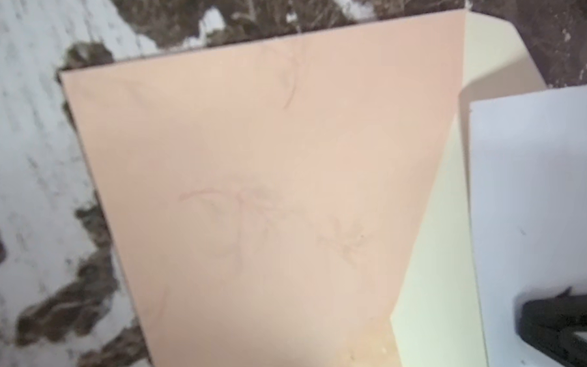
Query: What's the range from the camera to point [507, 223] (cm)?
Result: Approximately 14 cm.
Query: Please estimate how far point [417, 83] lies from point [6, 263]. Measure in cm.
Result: roughly 11 cm
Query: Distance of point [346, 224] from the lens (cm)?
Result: It's 11 cm away.
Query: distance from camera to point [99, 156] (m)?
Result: About 0.08 m from the camera.
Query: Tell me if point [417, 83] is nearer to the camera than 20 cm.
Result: Yep.
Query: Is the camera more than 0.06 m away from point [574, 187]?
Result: Yep.
